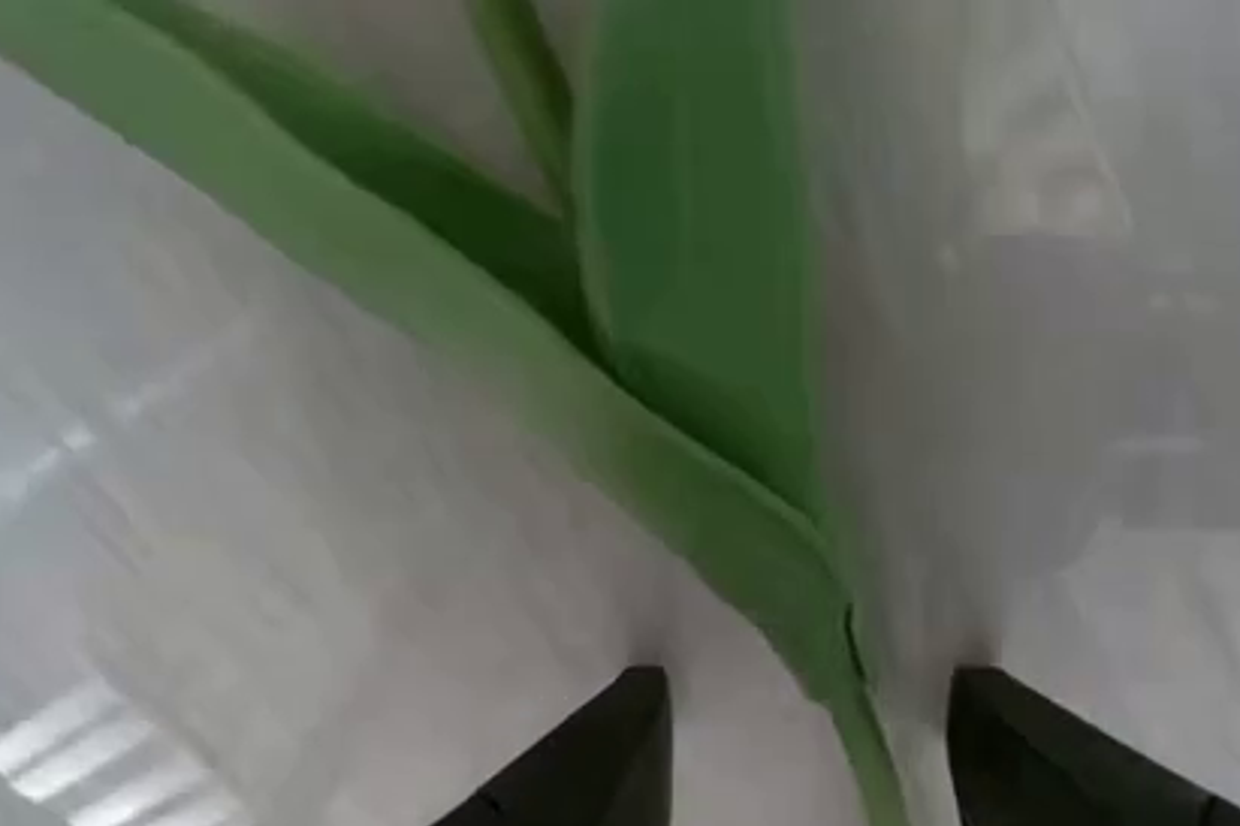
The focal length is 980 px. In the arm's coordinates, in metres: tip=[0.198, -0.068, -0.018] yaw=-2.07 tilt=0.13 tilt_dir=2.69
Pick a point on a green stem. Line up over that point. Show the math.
Green stem: at (885, 821)
Going straight down, the gripper lands at: (822, 716)
Error right in the image ≈ 0.007 m
Error up in the image ≈ -0.008 m
Image right, in the arm's axes = (cos(yaw), sin(yaw)) = (cos(-2.07), sin(-2.07)) = (-0.479, -0.878)
Image up, in the arm's axes = (-sin(yaw), cos(yaw)) = (0.878, -0.479)
Move = error right × image right + error up × image up = 0.007 × (-0.479, -0.878) + (-0.008) × (0.878, -0.479) = (-0.010, -0.002) m
Target = tip + move = (0.198, -0.068) + (-0.010, -0.002) = (0.188, -0.070) m
Length of the move = √((-0.010)² + (-0.002)²) = 0.010 m
Already lined up (within 0.02 m)? 0.010 < 0.02, so yes
